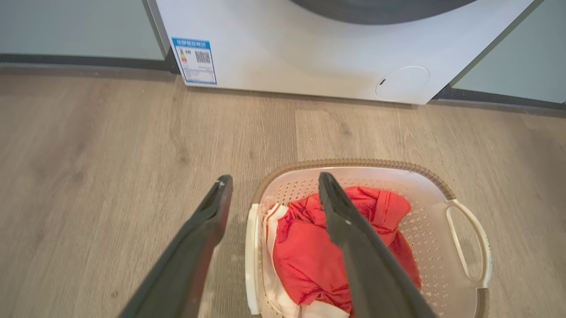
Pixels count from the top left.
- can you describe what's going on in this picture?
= a dark two-fingered gripper is reaching down over a pale basket with red fabric in it. the basket sits on a wood-look floor, in front of a white appliance with a blue and white sticker on it.
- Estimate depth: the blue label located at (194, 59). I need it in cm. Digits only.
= 41.9
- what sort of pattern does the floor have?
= wood grain planks
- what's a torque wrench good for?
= it lets you tighten a bolt or nut to a set amount of torque.
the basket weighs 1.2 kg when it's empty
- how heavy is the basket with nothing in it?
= 1.2 kg
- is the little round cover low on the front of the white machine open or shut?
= shut
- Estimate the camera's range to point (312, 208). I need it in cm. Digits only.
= 35.7
